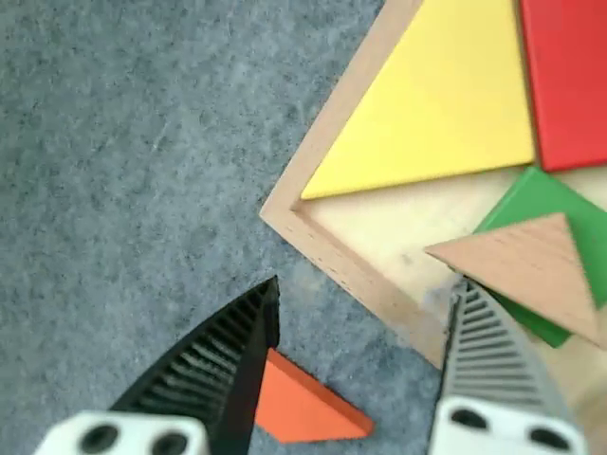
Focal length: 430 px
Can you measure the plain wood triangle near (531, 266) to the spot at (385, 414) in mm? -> 75 mm
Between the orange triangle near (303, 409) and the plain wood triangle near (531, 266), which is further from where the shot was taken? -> The orange triangle
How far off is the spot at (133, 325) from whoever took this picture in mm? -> 195 mm
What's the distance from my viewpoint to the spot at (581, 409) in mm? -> 118 mm
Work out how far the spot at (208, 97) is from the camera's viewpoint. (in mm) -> 165 mm
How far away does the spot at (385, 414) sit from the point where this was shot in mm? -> 148 mm
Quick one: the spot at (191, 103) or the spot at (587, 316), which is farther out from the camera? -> The spot at (191, 103)
